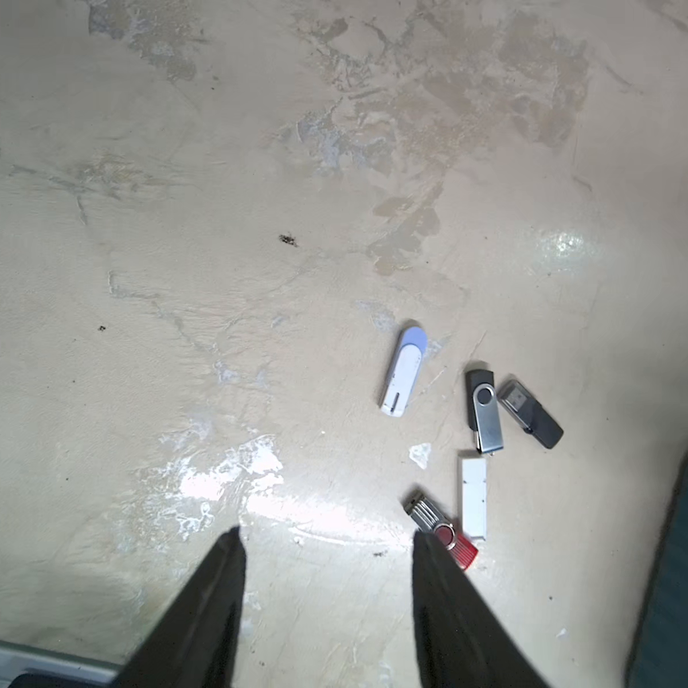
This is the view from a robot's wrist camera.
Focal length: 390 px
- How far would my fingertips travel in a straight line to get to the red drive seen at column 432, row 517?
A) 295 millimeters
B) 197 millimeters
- B
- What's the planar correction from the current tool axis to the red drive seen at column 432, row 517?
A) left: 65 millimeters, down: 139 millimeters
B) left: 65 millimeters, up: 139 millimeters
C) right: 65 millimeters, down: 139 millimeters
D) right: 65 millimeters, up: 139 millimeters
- C
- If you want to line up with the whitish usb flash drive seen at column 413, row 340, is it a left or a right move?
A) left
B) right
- B
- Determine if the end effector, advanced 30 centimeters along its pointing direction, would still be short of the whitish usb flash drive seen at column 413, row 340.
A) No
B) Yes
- A
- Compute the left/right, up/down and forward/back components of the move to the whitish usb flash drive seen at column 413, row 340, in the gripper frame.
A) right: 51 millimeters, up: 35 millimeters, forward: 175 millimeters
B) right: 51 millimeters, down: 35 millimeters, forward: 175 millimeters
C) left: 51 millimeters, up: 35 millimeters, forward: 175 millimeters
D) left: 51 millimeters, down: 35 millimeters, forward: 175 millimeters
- B
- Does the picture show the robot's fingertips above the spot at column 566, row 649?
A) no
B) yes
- B
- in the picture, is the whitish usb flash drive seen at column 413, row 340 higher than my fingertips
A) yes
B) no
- A
